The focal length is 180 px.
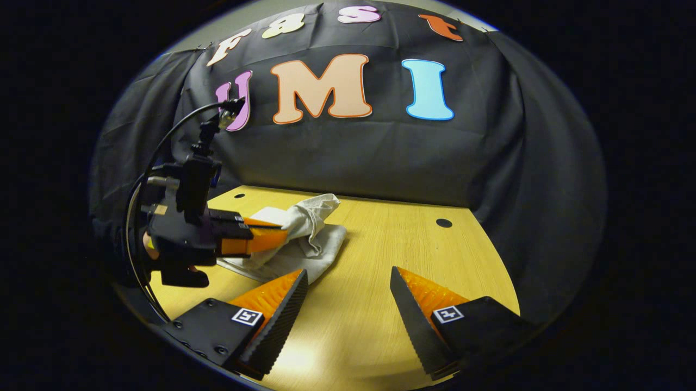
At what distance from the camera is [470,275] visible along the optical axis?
0.893 ft

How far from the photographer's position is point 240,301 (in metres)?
0.078

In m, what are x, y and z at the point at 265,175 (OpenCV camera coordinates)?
(-0.366, -0.122, 0.700)

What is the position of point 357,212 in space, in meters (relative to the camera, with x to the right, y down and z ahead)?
(0.028, 0.048, 0.567)

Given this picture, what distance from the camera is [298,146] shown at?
601mm

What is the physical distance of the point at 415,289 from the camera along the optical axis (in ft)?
0.332

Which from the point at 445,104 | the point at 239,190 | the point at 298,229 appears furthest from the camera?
the point at 239,190

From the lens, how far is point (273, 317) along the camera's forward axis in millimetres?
69

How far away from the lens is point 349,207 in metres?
0.603

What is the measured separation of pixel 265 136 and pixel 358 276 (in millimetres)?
651

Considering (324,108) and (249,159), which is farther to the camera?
(249,159)

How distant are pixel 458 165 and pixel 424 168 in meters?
0.120

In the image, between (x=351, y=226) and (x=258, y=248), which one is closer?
(x=258, y=248)

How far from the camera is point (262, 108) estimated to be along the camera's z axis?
545mm

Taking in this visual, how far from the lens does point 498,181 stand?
454 mm

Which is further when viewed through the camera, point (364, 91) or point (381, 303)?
point (364, 91)

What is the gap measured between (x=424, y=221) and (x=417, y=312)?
46.1 cm

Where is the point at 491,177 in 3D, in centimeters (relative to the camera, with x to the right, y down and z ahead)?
(50.9, -9.1, 46.9)

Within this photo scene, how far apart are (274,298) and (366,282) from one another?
245 millimetres

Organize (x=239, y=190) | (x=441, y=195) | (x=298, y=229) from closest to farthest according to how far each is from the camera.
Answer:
(x=298, y=229)
(x=441, y=195)
(x=239, y=190)

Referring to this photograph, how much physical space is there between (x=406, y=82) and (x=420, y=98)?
0.076 m

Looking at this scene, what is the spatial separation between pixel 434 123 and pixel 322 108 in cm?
37.1

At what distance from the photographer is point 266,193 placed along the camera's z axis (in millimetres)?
735
